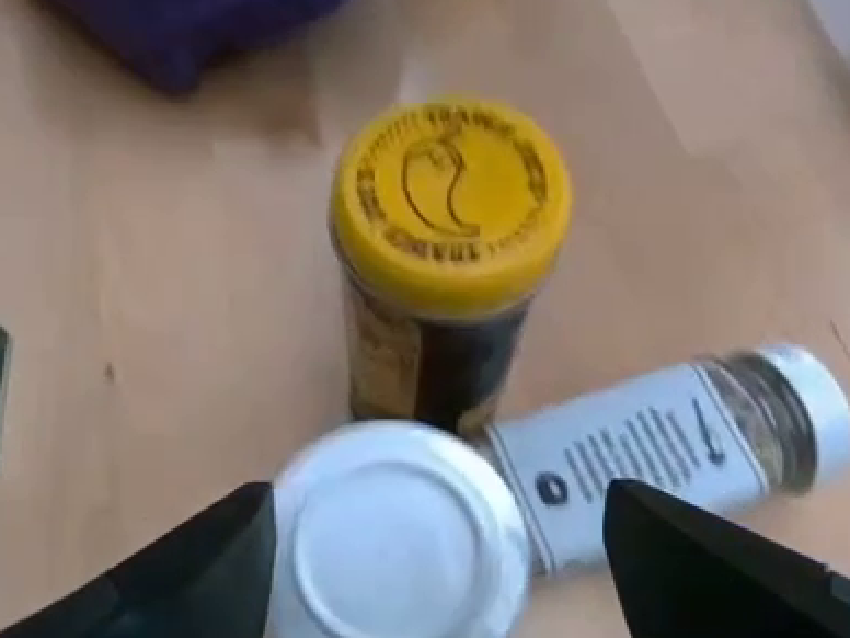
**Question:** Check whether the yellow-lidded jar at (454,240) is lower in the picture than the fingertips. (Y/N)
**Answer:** N

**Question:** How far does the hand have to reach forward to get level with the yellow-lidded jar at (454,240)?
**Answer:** about 0.043 meters

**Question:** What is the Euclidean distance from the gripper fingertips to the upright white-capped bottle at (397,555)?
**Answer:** about 0.013 meters

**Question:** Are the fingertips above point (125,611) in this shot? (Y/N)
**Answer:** Y

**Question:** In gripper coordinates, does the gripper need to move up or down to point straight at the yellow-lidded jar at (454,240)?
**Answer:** up

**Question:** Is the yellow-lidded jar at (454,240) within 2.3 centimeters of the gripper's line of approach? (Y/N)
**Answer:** N

